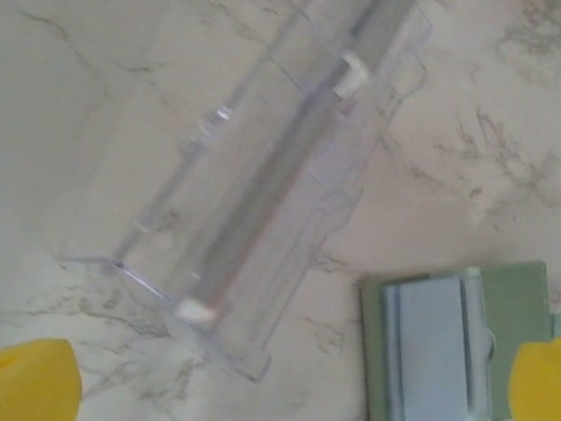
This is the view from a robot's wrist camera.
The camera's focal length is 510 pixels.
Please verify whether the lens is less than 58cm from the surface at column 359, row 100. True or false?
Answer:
true
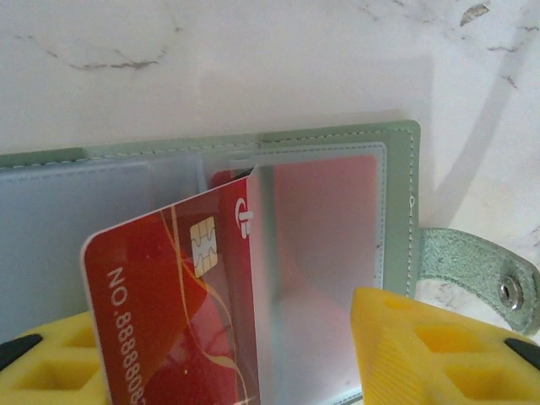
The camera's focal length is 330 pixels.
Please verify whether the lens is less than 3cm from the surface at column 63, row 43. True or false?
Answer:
false
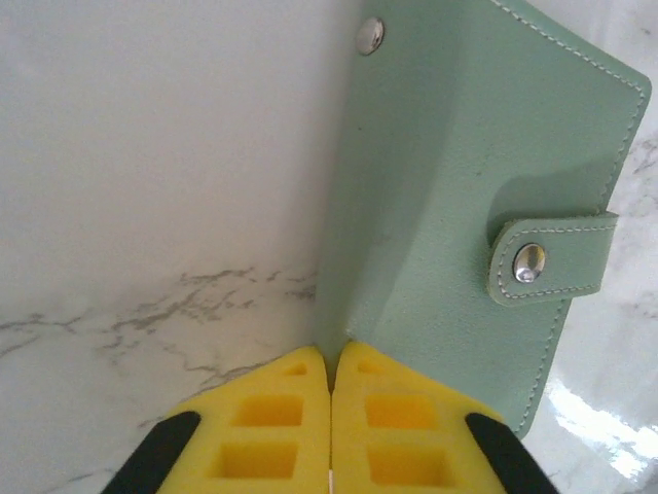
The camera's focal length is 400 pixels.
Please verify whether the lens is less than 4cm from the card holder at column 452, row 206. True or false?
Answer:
false
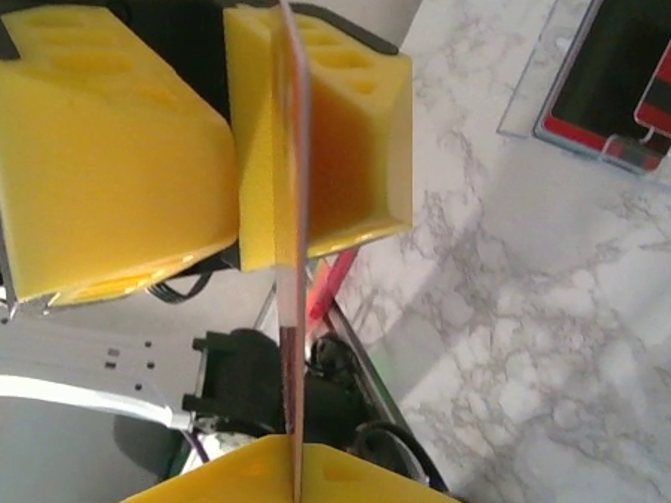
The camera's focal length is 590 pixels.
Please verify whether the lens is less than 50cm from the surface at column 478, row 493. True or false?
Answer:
true
